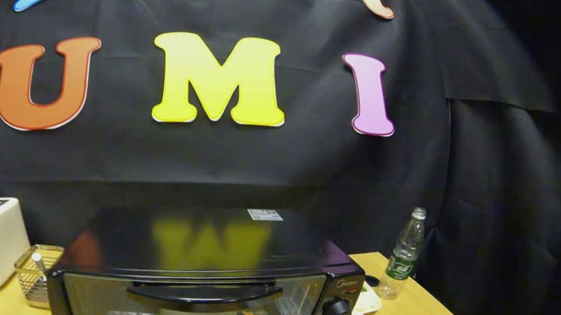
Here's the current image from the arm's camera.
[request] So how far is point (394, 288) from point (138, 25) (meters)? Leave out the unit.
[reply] 0.900
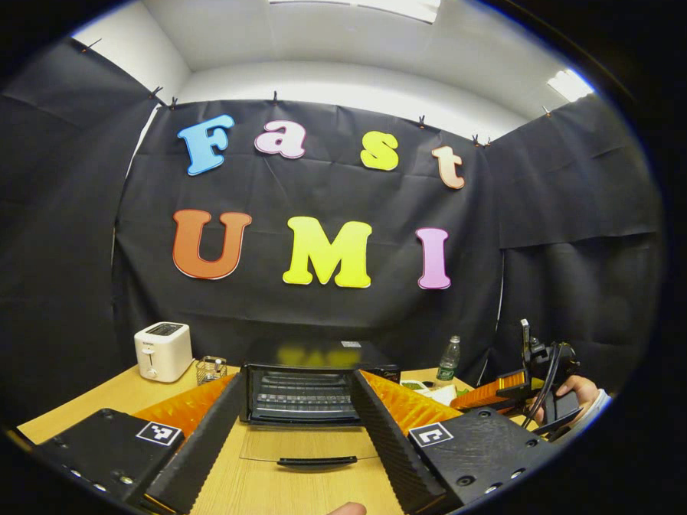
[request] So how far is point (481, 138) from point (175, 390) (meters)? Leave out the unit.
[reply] 1.982
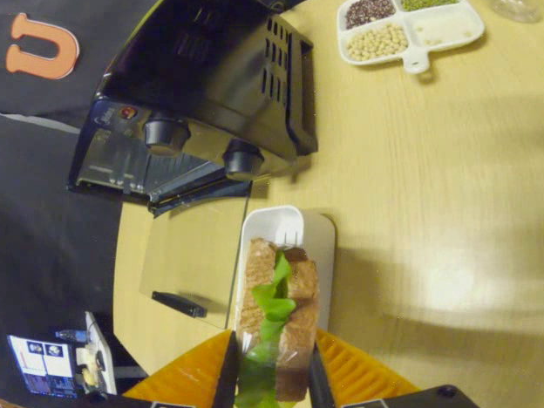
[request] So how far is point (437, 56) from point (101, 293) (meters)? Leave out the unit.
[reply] 1.406
